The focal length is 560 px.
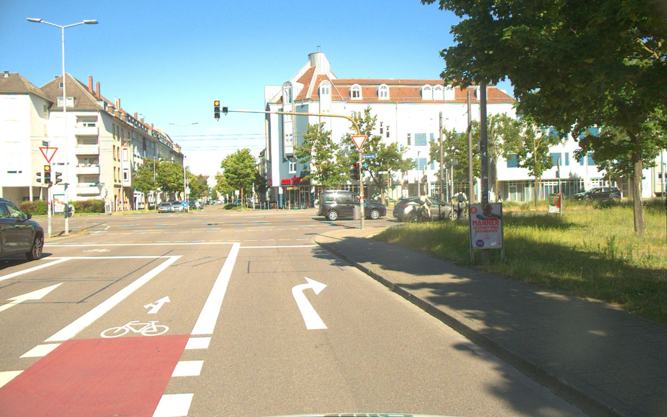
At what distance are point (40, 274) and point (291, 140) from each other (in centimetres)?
6448

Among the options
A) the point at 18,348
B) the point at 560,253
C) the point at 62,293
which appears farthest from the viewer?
the point at 560,253

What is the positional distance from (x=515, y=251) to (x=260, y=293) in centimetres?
645

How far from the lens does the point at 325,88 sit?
248ft

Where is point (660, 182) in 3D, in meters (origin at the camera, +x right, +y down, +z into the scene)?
(45.81, -2.99, 79.98)

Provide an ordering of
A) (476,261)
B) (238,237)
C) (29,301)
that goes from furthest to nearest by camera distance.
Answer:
(238,237), (476,261), (29,301)

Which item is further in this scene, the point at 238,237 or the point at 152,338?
the point at 238,237

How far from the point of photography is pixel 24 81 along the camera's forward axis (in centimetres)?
7468

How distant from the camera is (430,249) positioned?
1463 cm

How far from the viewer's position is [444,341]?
621cm

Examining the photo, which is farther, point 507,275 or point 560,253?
point 560,253

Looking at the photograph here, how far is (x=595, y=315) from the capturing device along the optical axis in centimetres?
654

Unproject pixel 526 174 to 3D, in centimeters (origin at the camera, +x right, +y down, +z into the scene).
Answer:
(2563, -398, 7645)

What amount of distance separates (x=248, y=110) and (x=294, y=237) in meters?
7.03

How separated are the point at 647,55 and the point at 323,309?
6480 millimetres

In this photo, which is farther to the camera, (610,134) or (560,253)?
(610,134)

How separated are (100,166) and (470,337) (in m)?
81.6

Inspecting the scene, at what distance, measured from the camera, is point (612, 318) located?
20.8 feet

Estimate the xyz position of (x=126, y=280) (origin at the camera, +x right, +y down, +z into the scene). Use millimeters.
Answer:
(-4306, 1457, 11388)

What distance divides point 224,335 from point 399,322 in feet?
7.28

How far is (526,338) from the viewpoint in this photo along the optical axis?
18.8ft

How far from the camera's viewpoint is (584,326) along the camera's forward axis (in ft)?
20.1

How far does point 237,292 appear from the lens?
9.67 m
